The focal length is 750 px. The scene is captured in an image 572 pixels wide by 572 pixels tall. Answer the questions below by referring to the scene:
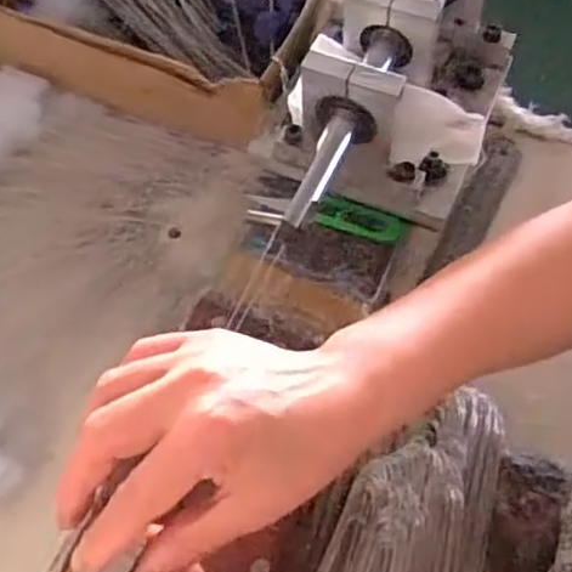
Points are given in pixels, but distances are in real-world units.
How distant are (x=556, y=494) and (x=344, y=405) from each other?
8.80 inches

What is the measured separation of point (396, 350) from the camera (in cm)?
33.5

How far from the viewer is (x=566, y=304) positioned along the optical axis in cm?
38.3

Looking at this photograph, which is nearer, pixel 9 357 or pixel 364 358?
pixel 364 358

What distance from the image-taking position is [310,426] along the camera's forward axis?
0.31 m

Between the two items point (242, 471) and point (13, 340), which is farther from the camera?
point (13, 340)

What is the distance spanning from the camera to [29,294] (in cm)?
54.3

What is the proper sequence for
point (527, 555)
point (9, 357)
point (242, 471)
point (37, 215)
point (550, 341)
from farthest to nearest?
point (37, 215), point (9, 357), point (527, 555), point (550, 341), point (242, 471)

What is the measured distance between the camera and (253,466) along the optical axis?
303mm

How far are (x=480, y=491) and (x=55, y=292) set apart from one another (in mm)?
318

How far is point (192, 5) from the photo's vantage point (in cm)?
61.6

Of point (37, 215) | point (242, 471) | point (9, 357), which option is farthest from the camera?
point (37, 215)

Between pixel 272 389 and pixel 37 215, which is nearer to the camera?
pixel 272 389

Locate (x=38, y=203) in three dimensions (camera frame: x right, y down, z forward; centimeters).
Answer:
(-19.0, -6.4, 57.4)

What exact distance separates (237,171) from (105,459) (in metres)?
0.35

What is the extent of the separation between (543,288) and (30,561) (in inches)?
13.81

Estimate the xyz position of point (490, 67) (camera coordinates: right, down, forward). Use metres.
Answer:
(0.153, -0.164, 0.549)

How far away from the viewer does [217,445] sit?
295 mm

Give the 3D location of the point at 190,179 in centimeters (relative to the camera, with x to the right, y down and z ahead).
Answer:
(-7.8, -8.7, 60.2)

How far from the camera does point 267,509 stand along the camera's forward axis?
314mm

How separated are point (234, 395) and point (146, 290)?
274 millimetres

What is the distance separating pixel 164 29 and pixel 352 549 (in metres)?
0.42

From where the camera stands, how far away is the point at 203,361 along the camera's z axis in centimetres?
31.8
